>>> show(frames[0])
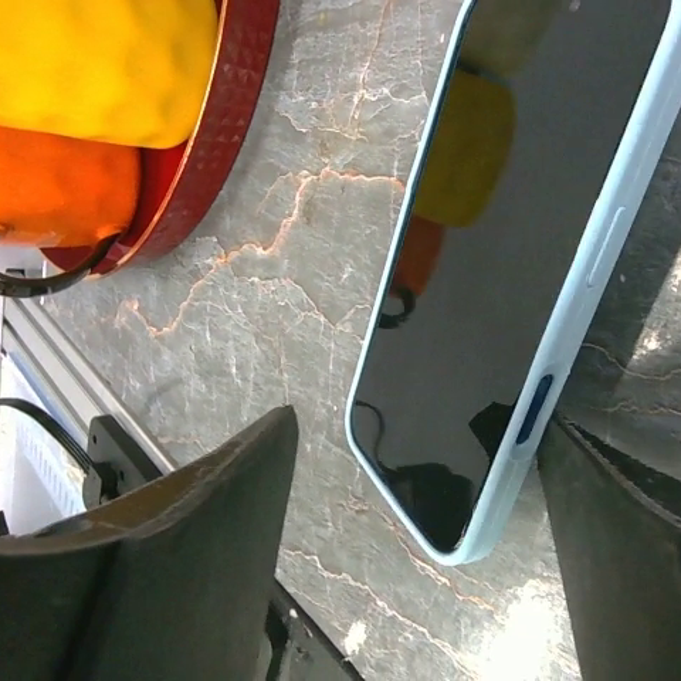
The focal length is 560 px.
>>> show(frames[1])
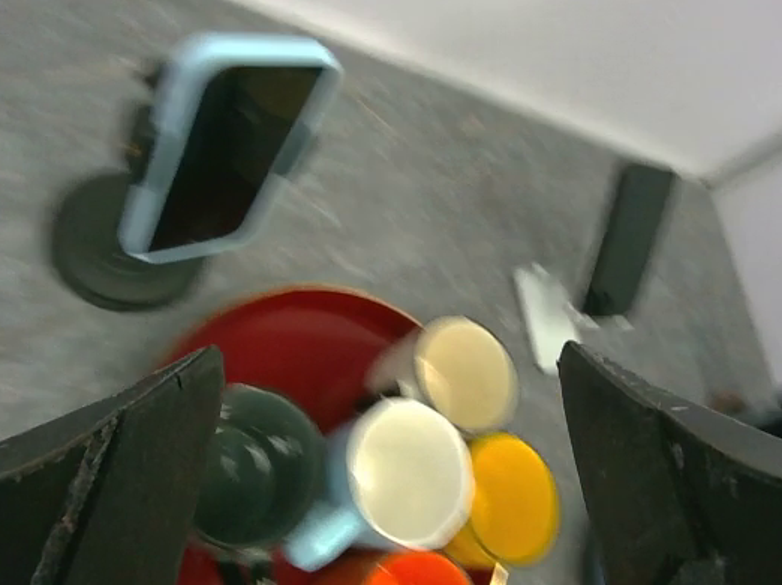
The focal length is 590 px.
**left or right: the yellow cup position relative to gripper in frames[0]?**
Left

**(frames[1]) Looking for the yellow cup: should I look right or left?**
Right

